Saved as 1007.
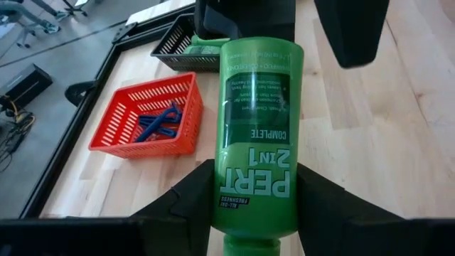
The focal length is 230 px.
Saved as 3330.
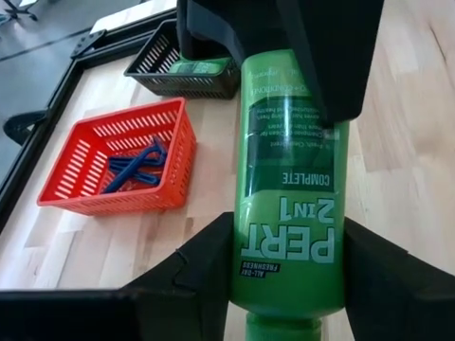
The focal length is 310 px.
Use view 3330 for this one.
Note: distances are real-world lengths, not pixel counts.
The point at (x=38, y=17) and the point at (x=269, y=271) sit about 434.3 centimeters from each other.
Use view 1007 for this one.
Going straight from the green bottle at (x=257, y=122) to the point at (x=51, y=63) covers 371.4 centimeters.
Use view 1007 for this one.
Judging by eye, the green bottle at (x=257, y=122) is 8.6 centimeters from the camera.
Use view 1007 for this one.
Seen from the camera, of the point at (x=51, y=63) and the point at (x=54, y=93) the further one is the point at (x=51, y=63).
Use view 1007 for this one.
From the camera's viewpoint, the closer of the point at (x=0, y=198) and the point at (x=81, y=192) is the point at (x=81, y=192).
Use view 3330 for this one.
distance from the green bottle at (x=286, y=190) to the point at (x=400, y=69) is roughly 29.6 centimeters
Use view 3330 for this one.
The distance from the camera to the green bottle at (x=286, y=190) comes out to 8.3 centimeters.
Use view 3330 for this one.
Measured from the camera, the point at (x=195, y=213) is 31.0 centimeters away.
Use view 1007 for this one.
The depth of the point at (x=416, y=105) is 24.3 centimeters.
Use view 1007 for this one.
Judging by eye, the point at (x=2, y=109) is 244.3 centimeters from the camera.
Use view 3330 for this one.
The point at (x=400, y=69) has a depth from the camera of 30.4 centimeters.
